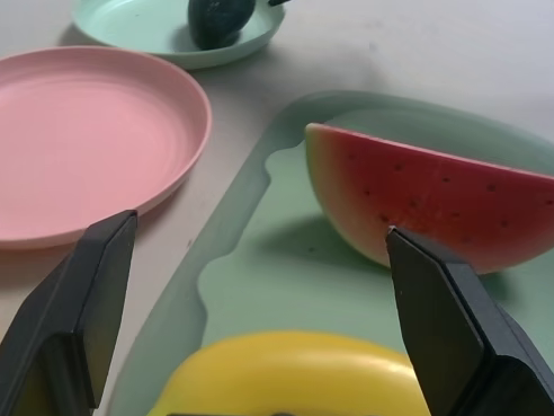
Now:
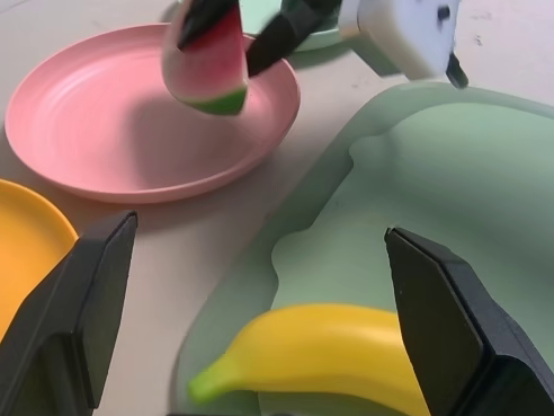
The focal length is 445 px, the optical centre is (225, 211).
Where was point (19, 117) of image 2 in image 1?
out of view
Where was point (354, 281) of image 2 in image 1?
[284, 301]
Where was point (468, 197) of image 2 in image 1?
hidden
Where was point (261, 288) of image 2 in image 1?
[189, 324]
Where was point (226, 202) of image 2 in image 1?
[145, 233]
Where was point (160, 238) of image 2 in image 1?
hidden
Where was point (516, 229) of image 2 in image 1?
hidden
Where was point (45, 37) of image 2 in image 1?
out of view
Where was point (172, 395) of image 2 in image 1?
out of view
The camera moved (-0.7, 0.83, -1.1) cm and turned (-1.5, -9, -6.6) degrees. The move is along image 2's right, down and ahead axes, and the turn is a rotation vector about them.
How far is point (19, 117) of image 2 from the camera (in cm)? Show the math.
Same point in image 1: out of view, so can't triangulate
Depth ~ 29.7 cm
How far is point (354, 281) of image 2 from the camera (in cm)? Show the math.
Same point in image 1: (284, 301)
Lens distortion: small
Without the rotation = (284, 301) rotated by (1.5, 9, 6.6) degrees = (346, 302)
Shift in y = 302 - 281 = 21 px
Pixels from centre = 302 - 211 = 91 px
Depth = (focal length * move down - pixels from centre * move ahead) / shift = (445 * 0.83 - 91 * (-1.1)) / 21 = (369.35 - (-100.1)) / 21 = 469.45 / 21 = 22.4 cm
